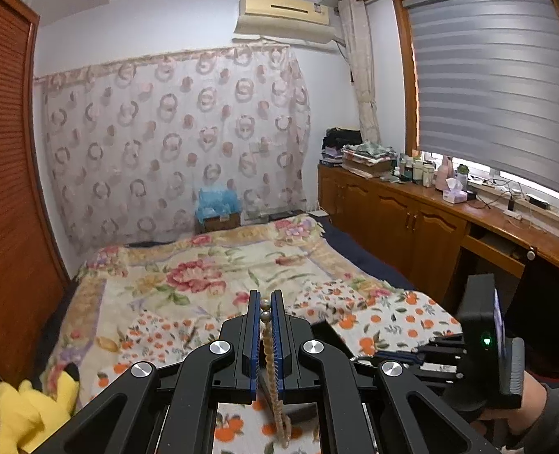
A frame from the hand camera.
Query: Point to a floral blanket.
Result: (201, 268)
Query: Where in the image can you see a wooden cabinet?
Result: (402, 210)
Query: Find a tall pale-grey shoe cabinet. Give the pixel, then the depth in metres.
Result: Not in view
